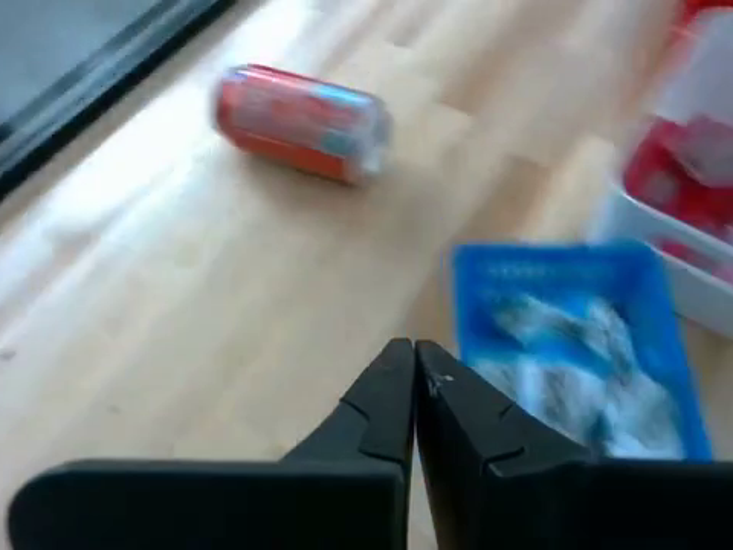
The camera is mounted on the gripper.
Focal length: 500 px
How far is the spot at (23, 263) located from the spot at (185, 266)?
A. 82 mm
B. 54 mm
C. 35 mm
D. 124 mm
D. 124 mm
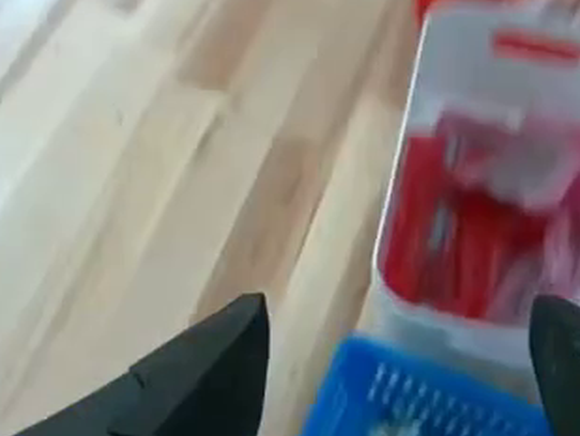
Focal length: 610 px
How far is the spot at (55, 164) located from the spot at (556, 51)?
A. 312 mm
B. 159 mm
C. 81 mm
A. 312 mm
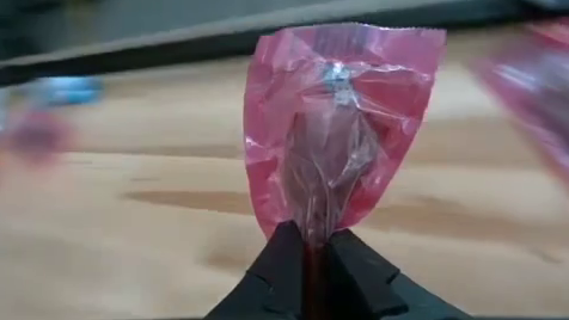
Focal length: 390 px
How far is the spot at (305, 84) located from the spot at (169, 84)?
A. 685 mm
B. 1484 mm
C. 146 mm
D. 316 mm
D. 316 mm
